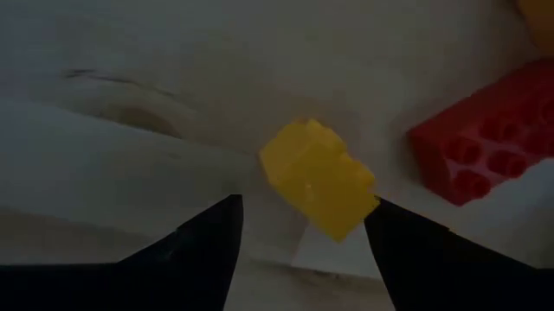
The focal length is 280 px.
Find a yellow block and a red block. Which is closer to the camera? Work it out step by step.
Yellow block: at (322, 180), depth ≈ 8.2 cm
Red block: at (478, 143), depth ≈ 10.3 cm
Comparison: 8.2 < 10.3
Answer: yellow block
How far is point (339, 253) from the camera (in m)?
0.133
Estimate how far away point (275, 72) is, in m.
0.101
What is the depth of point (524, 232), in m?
0.151
